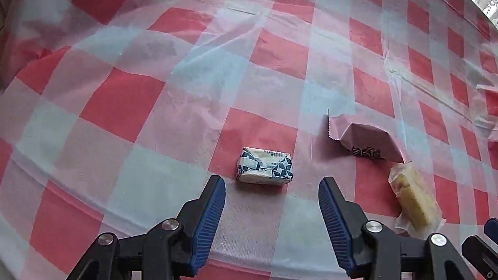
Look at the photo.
will need to grip the blue-patterned packet seen at (265,171), how wide is it
[cm]
2.3
Work out how long the blue-patterned packet seen at (265,171) is. [cm]
3.5
Which is nearer in depth, the pink wrapper seen at (364,140) or the blue-patterned packet seen at (265,171)?
blue-patterned packet
